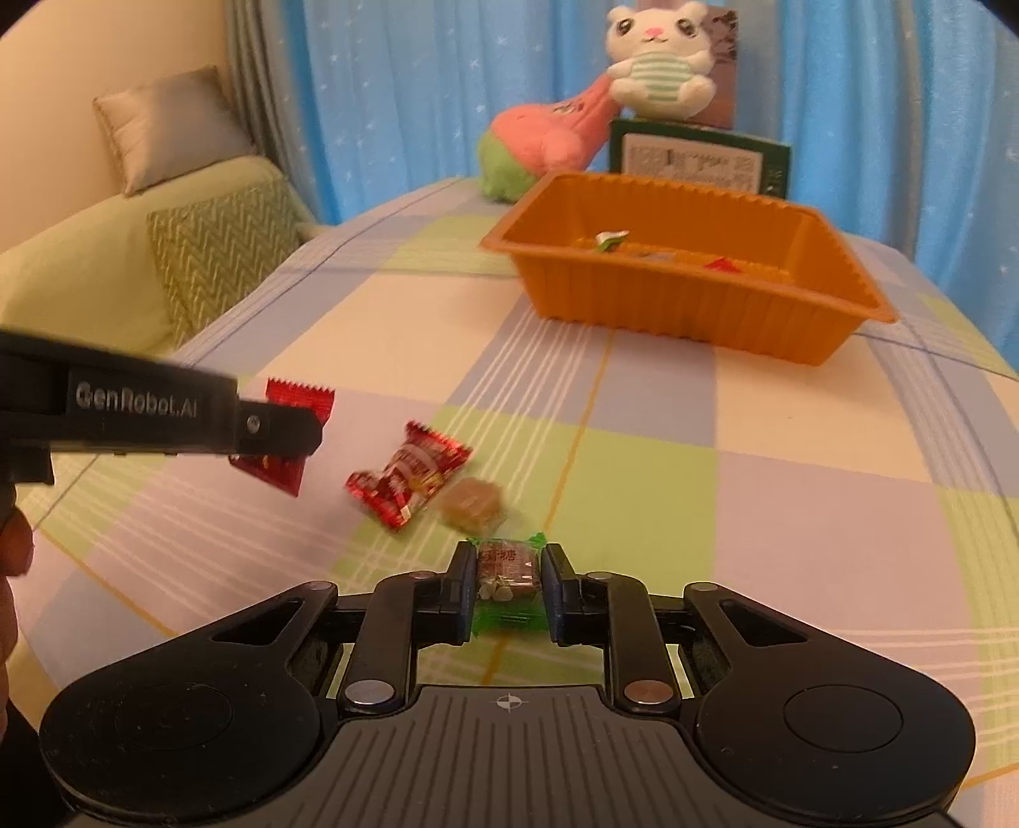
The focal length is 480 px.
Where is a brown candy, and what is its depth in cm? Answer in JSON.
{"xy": [473, 505], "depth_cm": 19.3}
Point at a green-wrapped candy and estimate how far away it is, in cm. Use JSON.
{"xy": [508, 581], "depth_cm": 12.3}
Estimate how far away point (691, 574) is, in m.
0.18
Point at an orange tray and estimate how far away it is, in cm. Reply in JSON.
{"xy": [676, 306], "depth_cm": 28.3}
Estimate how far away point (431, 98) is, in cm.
89.1
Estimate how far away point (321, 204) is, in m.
1.27
